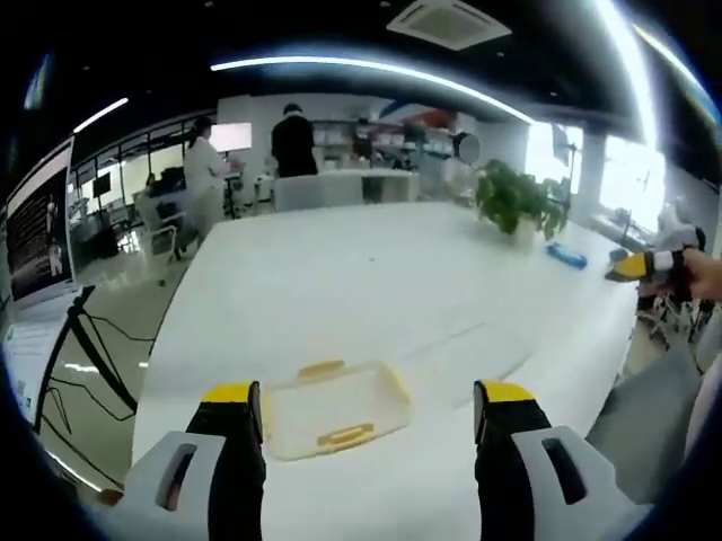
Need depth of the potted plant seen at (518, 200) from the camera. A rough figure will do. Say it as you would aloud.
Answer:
Twenty-six inches.
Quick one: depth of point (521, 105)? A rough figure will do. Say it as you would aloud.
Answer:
One hundred twenty-eight inches.
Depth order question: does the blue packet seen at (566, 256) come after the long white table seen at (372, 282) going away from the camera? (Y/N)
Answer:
Y.
